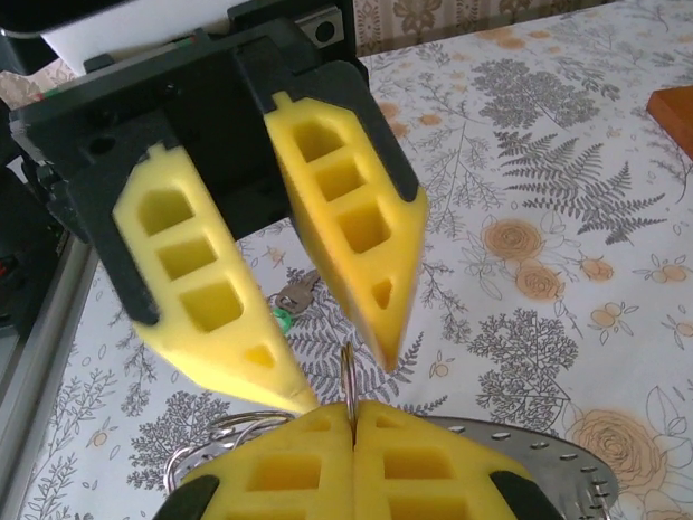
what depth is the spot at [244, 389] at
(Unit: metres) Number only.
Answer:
0.09
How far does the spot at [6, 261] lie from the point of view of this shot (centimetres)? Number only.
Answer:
35
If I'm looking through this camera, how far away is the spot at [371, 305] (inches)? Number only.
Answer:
4
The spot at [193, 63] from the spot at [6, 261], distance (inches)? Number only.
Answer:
14
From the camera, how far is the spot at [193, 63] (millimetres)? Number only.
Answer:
107
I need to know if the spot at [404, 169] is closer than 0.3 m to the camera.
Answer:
yes
